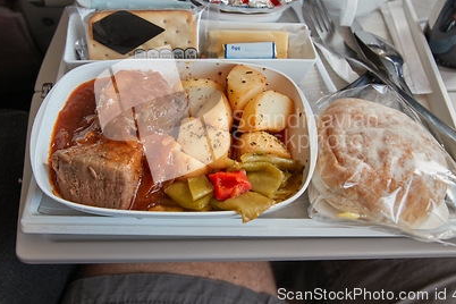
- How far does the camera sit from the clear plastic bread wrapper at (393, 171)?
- 11.8 in
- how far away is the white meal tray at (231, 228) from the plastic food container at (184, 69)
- 4.6 in
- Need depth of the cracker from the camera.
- 14.3 in
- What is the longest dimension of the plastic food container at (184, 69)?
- 7.1 in
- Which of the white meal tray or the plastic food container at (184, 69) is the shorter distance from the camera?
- the white meal tray
